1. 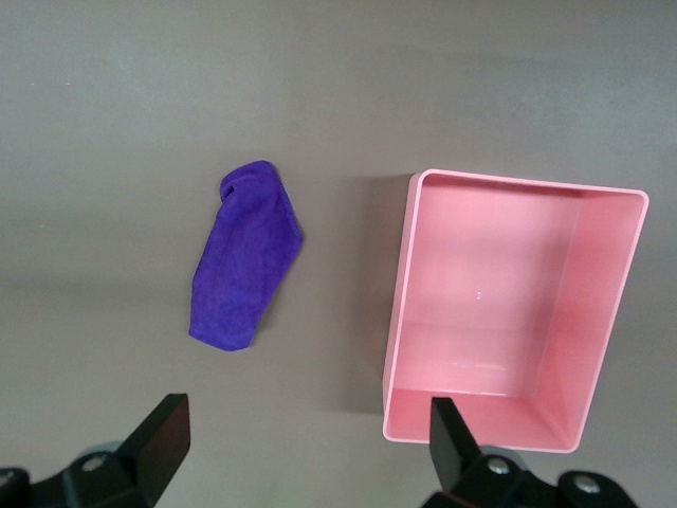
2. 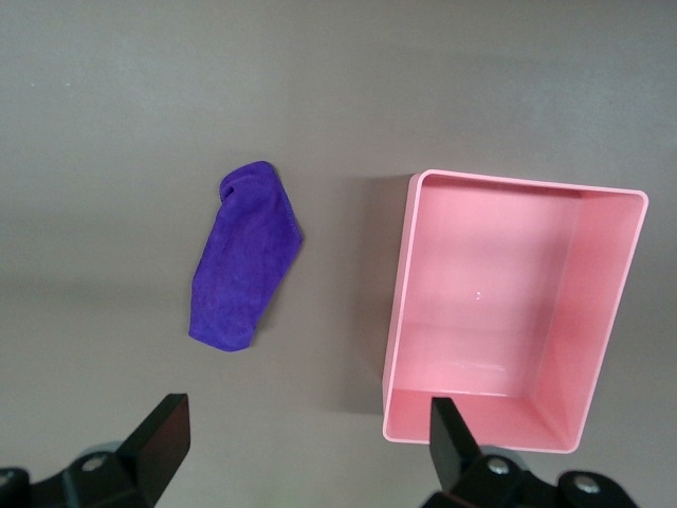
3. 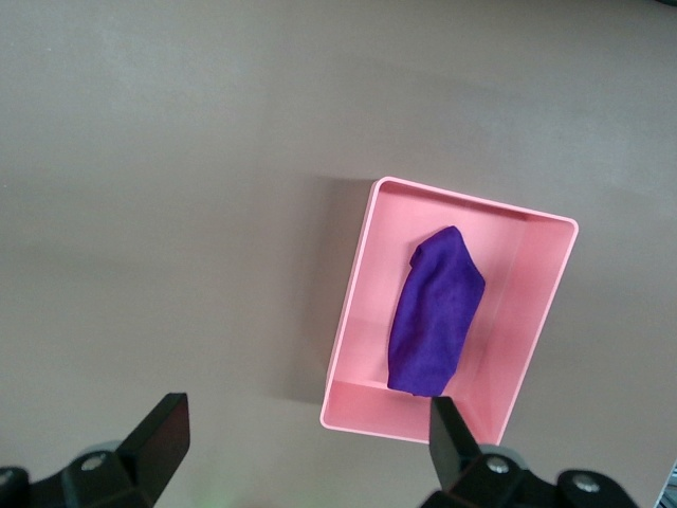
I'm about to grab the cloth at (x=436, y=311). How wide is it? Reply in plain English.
The cloth at (x=436, y=311): about 106 millimetres.
